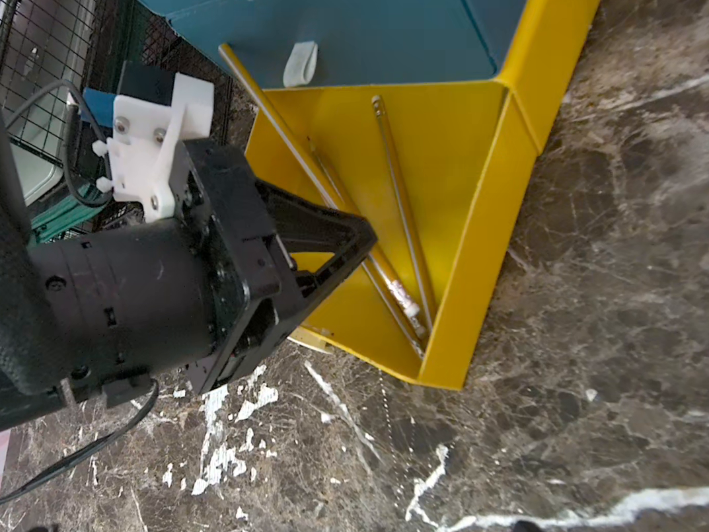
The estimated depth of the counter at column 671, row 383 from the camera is 8.8 in.
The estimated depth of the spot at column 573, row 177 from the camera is 10.6 in.
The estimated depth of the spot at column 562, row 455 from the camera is 9.2 in.
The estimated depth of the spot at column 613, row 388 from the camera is 9.2 in.
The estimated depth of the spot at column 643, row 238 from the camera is 9.7 in.
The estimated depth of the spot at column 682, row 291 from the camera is 9.1 in.
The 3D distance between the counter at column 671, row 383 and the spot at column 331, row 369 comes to 7.1 in.
